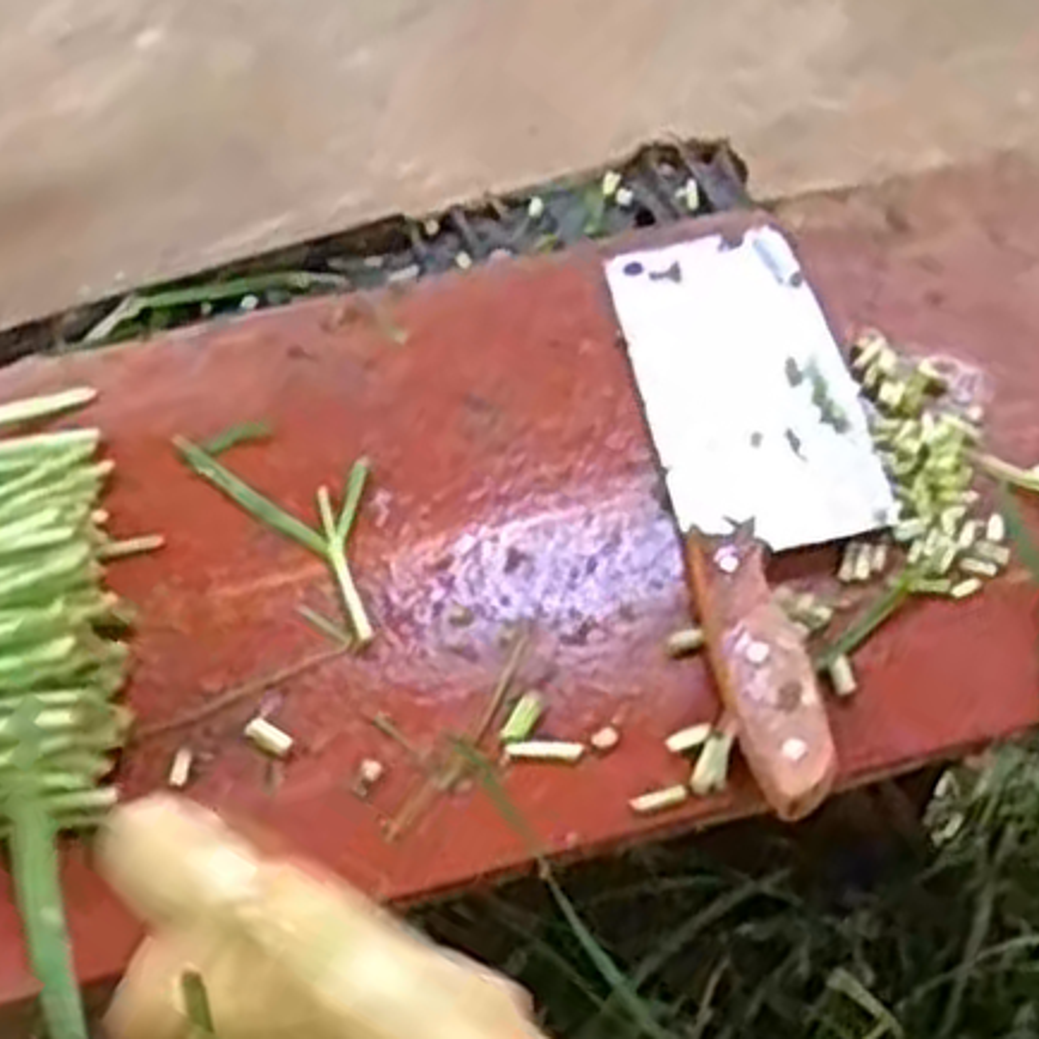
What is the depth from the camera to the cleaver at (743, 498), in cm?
62.0
